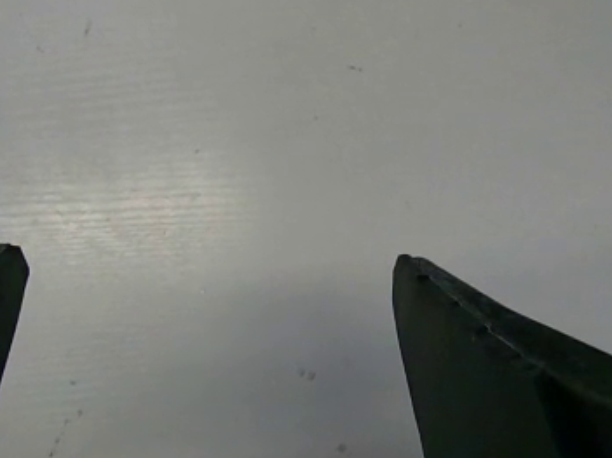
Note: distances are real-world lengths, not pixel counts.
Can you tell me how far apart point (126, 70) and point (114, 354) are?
146 millimetres

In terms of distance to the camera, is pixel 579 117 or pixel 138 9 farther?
pixel 579 117

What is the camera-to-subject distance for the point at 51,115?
0.341 metres

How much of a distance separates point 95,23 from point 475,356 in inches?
12.03

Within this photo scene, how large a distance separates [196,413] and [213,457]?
2.3cm

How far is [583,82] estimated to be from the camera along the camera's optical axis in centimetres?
37.5

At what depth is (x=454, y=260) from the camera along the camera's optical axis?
362mm

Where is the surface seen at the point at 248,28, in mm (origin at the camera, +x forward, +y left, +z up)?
(355, 30, 106)

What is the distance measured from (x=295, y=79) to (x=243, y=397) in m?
0.166

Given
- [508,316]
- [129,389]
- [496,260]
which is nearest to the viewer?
[508,316]

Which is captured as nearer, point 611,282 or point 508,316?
point 508,316

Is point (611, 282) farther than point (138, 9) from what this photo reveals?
Yes

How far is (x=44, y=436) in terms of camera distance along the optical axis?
1.099 ft

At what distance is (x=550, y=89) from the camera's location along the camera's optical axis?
372 millimetres

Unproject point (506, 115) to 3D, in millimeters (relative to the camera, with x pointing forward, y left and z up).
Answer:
(369, -104, 60)

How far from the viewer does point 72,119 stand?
13.48 inches

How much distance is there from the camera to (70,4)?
345 millimetres

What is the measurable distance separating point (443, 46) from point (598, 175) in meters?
0.105

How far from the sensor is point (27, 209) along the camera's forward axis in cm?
33.8

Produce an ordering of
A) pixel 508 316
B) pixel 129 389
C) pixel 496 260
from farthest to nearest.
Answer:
1. pixel 496 260
2. pixel 129 389
3. pixel 508 316

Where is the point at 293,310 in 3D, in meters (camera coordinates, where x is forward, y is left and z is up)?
(0.352, 0.007, -0.041)

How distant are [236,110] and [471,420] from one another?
0.887 feet

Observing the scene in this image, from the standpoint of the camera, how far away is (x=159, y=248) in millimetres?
345
